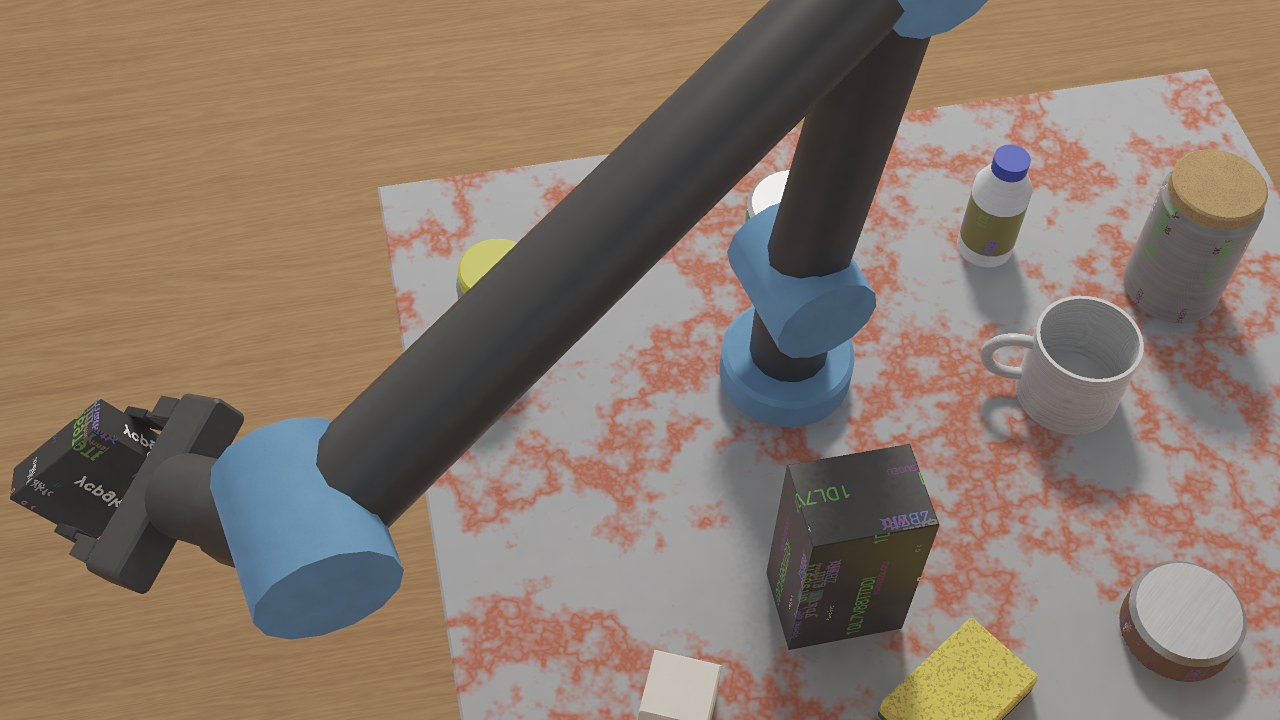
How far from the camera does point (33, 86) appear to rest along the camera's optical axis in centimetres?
255.9

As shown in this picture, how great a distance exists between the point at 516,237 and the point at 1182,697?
2.153ft

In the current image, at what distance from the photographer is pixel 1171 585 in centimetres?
116.7

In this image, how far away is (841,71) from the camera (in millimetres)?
923

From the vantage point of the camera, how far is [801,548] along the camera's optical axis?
107.1 centimetres

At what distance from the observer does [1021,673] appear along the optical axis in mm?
1136

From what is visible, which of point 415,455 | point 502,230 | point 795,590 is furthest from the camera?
point 502,230

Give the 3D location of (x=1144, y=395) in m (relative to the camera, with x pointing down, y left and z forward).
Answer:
(0.029, -0.415, 1.306)

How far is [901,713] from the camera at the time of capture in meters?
1.116

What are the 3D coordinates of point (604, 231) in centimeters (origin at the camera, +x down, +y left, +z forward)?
(-7.1, 2.0, 87.5)

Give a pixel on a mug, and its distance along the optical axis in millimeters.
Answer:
[1082,351], 1319 millimeters

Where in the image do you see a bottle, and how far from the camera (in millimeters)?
(996, 208), 1318 millimeters

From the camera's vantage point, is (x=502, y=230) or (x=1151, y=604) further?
(x=502, y=230)

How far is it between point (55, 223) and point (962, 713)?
1.755m

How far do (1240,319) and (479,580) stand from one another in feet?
2.239

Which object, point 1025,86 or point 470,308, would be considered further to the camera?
point 1025,86

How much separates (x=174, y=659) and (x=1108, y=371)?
4.091 ft

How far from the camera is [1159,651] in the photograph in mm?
1140

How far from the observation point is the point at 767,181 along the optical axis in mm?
1384
